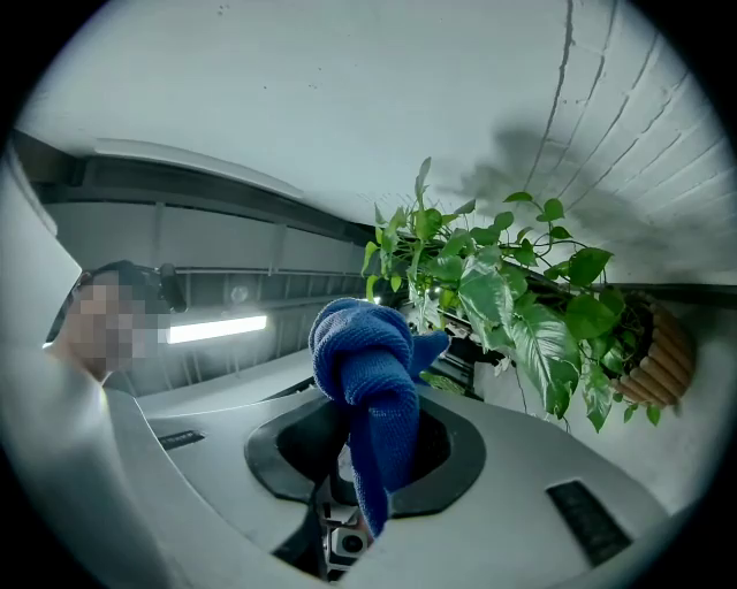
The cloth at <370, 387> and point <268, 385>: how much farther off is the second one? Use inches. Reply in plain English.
Something like 88.0 inches.

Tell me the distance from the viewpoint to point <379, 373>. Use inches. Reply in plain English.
About 2.6 inches.

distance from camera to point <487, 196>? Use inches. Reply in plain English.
It's about 24.4 inches away.

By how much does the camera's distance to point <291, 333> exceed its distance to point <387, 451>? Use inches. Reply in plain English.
Depth difference is 115.8 inches.

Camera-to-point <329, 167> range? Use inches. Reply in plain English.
That's 33.6 inches.

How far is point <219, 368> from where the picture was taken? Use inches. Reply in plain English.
About 78.9 inches.

